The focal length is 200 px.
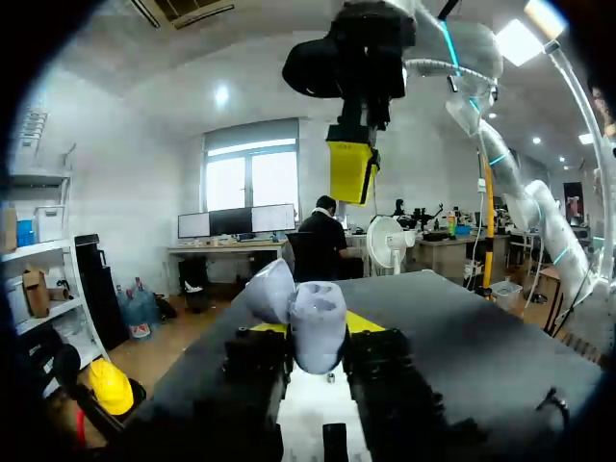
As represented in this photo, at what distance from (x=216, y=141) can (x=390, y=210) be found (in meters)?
2.92

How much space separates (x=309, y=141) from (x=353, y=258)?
187.4 cm

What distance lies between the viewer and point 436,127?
8.292 feet

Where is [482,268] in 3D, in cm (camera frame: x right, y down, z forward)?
(145.7, 28.7, 132.9)

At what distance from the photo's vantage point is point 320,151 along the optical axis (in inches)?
111.23

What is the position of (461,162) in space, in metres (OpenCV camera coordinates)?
(2.357, -1.198, 2.537)

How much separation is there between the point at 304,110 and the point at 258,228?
72.53 inches

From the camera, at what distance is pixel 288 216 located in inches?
99.74

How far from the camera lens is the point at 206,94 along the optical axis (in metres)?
1.87

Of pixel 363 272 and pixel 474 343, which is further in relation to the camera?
pixel 363 272

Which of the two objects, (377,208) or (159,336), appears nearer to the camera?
(159,336)

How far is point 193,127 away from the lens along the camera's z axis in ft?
7.95

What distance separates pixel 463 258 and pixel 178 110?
377.0 centimetres

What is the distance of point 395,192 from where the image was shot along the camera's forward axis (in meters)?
2.67

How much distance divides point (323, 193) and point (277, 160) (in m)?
0.91

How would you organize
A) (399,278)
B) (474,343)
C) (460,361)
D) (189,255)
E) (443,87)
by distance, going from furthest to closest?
(189,255), (443,87), (399,278), (474,343), (460,361)

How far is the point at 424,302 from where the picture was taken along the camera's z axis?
17.09 inches

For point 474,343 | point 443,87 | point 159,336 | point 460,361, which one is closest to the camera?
point 460,361

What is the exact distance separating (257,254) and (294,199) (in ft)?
3.42

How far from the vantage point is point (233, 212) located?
251.5 centimetres

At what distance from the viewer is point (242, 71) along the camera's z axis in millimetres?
1670

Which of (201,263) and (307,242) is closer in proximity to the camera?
(307,242)

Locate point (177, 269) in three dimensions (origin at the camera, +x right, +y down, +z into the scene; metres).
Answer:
(-2.058, 0.495, 2.447)
